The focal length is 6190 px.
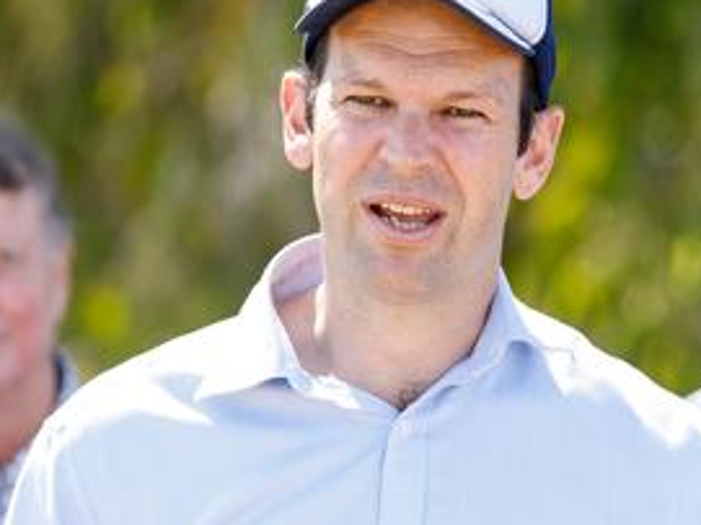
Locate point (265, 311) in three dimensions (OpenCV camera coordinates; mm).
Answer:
(-87, 50, 6339)

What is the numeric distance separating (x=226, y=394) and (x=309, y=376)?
89 millimetres

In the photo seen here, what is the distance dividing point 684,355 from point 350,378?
10174 millimetres

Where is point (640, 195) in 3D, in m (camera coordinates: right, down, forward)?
(0.78, -0.18, 16.57)

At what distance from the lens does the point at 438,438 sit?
6.19 meters

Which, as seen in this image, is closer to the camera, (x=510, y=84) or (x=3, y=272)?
(x=510, y=84)

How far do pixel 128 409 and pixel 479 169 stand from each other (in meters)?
0.43

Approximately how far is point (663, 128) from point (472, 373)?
10.4 meters

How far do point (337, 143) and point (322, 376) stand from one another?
33cm

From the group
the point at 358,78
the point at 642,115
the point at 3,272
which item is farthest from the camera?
the point at 642,115

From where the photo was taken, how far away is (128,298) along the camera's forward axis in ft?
56.2

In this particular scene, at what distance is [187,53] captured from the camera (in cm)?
1793

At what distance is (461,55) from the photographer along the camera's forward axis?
6065 millimetres

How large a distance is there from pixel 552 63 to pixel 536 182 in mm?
170

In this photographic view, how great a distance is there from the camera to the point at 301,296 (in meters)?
6.62

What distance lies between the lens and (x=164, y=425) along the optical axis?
617cm

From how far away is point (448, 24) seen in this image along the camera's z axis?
6062 millimetres

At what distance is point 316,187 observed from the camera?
620 cm

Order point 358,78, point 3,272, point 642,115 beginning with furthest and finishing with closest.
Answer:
point 642,115 > point 3,272 > point 358,78

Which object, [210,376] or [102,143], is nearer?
[210,376]

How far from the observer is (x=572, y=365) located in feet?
21.1

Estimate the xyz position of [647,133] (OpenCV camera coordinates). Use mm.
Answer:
(796, -346, 16555)
